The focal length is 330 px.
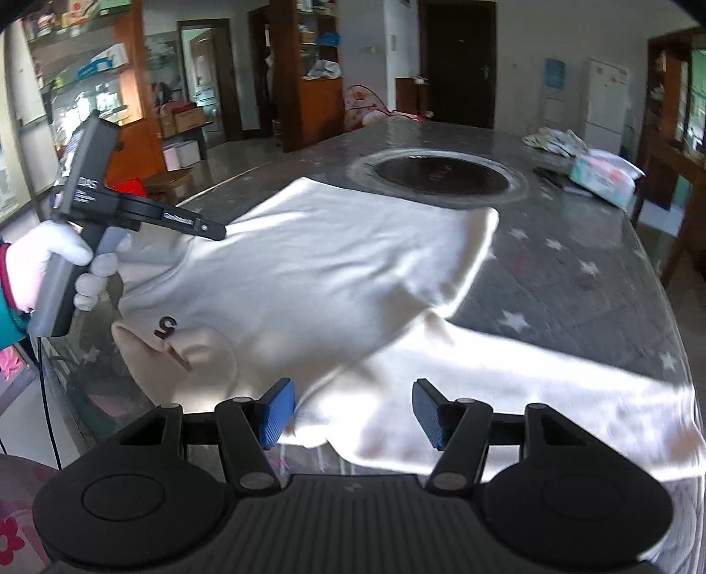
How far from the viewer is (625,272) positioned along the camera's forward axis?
27.5 centimetres

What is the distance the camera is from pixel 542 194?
44.6 cm

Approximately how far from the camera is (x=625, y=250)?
31.5 cm

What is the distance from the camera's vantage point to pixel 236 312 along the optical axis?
245mm

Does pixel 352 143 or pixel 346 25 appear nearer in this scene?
pixel 352 143

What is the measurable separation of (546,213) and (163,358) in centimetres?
47.2

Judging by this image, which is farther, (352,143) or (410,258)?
(352,143)

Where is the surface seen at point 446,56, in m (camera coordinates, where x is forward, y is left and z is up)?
(3.353, -1.267, 3.356)

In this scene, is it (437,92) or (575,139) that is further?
(437,92)

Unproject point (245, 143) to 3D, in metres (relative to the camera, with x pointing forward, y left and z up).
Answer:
(4.056, 1.524, 2.282)

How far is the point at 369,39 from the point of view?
284.1cm

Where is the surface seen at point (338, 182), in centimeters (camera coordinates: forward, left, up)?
(48.3, 2.2, 19.0)

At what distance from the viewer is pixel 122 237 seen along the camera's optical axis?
234mm

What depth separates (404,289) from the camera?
25.7 cm

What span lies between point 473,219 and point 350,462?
0.953 ft

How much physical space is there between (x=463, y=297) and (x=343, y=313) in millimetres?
98

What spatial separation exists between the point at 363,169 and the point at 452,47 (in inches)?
172.84

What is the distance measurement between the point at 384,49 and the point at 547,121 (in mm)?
2196

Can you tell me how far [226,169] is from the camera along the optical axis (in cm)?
309.6

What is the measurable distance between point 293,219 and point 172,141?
3.983 metres

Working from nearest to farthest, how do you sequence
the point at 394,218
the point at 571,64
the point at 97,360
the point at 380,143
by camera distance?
the point at 97,360 → the point at 394,218 → the point at 380,143 → the point at 571,64

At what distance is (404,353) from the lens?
7.90 inches

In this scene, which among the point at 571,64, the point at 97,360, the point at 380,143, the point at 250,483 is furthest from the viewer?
the point at 571,64
